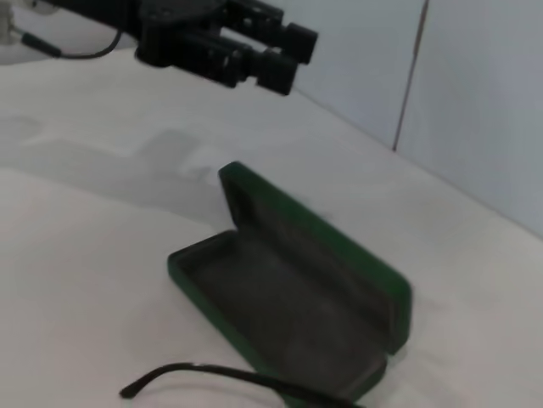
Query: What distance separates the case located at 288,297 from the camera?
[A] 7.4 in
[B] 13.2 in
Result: B
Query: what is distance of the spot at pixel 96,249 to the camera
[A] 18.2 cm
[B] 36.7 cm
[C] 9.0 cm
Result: B
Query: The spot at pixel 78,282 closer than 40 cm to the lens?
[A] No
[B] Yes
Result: B
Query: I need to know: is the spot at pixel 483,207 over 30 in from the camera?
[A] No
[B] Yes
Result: A
